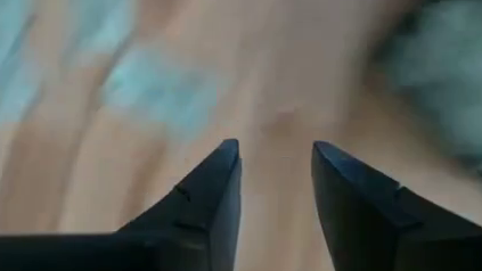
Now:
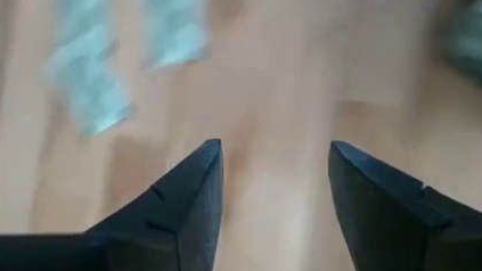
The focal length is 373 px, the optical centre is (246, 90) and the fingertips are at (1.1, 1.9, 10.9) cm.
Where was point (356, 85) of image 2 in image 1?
[284, 96]
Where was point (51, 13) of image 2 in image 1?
out of view
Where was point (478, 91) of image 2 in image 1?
[402, 119]
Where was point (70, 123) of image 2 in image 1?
out of view
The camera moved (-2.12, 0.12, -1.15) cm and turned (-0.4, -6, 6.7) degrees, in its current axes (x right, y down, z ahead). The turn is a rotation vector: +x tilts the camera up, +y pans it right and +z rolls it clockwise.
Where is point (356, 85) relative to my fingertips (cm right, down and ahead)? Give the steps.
In image 1: (284, 96)
Lens distortion: small
With the camera's turn undone = (284, 96) rotated by (0.4, 6, -6.7) degrees = (324, 87)
Shift in x = 324 - 356 = -32 px
Pixels from centre = 324 - 246 = 78 px
Depth = (focal length · move right - pixels from centre · move ahead) / shift = (373 · (-2.12) - 78 · (-1.15)) / (-32) = (-790.76 - (-89.7)) / (-32) = -701.06 / (-32) = 21.9 cm
Right of the camera = (x - centre x) · depth / focal length = (356 - 246) · 21.9 / 373 = 6.5 cm
Down from the camera = (y - centre y) · depth / focal length = (85 - 90) · 21.9 / 373 = -0.3 cm
From the fingertips = (right, down, depth) - fingertips = (6.5, -0.3, 21.9) - (1.1, 1.9, 10.9) = (5.4, -2.2, 11.0) cm
Between the fingers? no
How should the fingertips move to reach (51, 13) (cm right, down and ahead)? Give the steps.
In image 1: out of view, so can't triangulate
Depth by eye ≈ 25.6 cm
Right of the camera ≈ -13.5 cm
Down from the camera ≈ -5.4 cm
From the fingertips = (right, down, depth) - fingertips = (-13.5, -5.4, 25.6) - (1.1, 1.9, 10.9) = (-14.6, -7.3, 14.7) cm
Between the fingers? no
